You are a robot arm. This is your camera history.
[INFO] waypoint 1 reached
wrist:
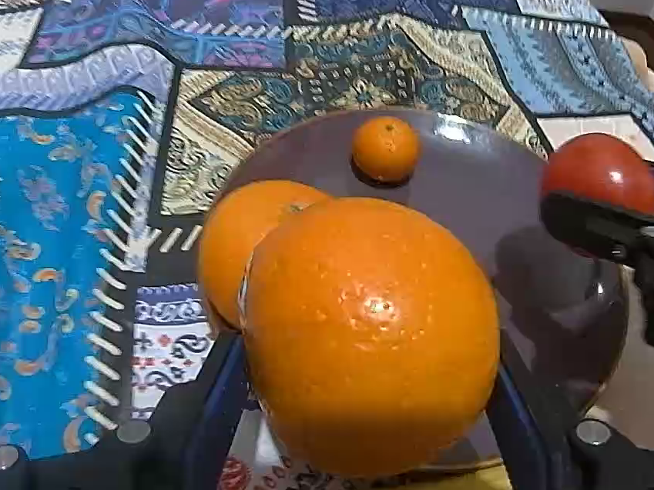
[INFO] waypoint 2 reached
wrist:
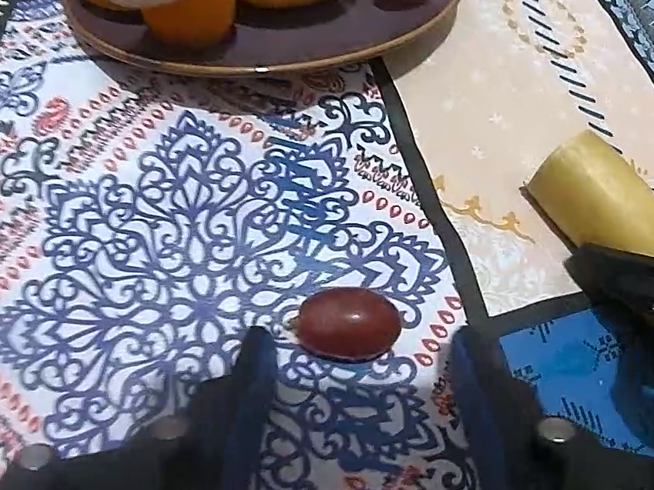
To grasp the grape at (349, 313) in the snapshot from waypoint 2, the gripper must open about 2 centimeters.
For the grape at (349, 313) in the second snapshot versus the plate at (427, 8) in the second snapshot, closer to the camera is the grape.
